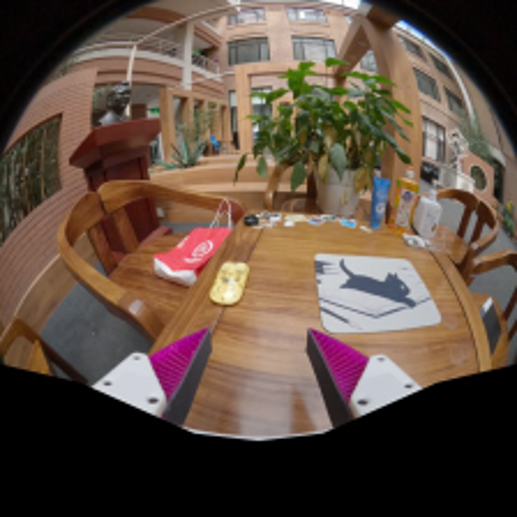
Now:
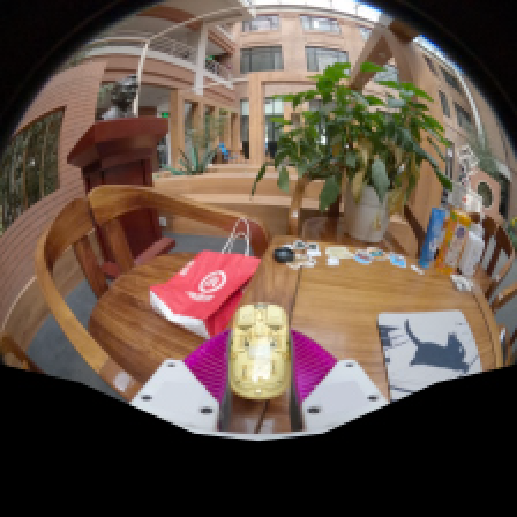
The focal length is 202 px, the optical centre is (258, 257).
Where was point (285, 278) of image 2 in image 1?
[249, 234]
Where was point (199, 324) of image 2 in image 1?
[191, 274]
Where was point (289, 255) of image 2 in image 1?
[255, 220]
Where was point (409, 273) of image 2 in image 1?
[358, 231]
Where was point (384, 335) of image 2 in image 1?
[318, 267]
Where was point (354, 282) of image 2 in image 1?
[302, 236]
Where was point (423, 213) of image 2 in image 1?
hidden
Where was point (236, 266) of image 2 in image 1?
[220, 236]
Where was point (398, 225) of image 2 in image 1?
hidden
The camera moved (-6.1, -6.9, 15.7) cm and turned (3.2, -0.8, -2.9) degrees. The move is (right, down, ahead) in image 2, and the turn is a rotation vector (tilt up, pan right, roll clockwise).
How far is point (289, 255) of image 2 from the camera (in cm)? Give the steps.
Match in image 1: (255, 220)
Lens distortion: small
Corrected for the turn = (255, 220) rotated by (-3.2, 0.8, 2.9) degrees = (259, 232)
Disparity in x = 259 - 289 = -30 px
Pixels from centre = 259 - 258 = 1 px
Depth = (focal length * move right - pixels from centre * move ahead) / disparity = (202 * (-6.1) - 1 * 15.7) / (-30) = (-1232.2 - 15.7) / (-30) = -1247.9 / (-30) = 41.6 cm
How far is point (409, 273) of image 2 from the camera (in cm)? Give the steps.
Match in image 1: (358, 231)
Lens distortion: too large to triangulate
Depth by eye: about 37.8 cm
